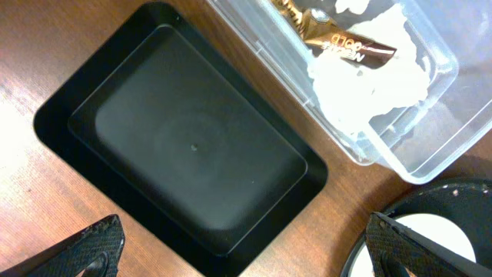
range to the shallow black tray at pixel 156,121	291 mm.
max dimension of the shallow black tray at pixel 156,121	275 mm.
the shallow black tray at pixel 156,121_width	194 mm.
